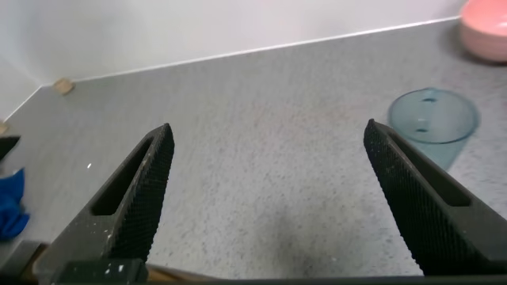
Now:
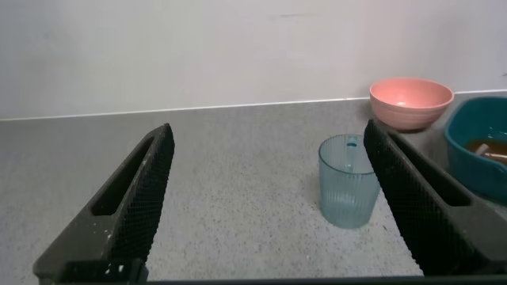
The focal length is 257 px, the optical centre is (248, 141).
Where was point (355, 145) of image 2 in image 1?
[432, 100]
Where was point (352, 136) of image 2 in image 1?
[430, 88]
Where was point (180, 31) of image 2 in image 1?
out of view
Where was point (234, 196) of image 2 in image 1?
[296, 152]
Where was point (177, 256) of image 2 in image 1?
[248, 209]
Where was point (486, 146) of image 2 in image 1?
out of view
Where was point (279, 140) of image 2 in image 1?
[341, 85]
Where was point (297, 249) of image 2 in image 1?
[361, 207]
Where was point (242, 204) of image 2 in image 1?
[304, 160]
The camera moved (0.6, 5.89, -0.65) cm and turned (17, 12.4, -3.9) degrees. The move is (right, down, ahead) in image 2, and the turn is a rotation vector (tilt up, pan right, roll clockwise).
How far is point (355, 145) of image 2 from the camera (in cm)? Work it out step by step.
In image 1: (432, 100)
Lens distortion: small
With the camera's turn undone = (432, 100) rotated by (-17, -12.4, 3.9) degrees = (358, 187)
Disparity in y = 187 − 145 = 42 px
Pixels from centre = 187 − 141 = 46 px
Depth = (focal length × move down − pixels from centre × move ahead) / disparity = (257 × 5.89 − 46 × (-0.65)) / 42 = (1513.73 − (-29.9)) / 42 = 1543.63 / 42 = 36.8 cm
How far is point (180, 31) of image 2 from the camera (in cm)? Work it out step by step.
In image 1: out of view, so can't triangulate
Depth by eye ≈ 63.8 cm
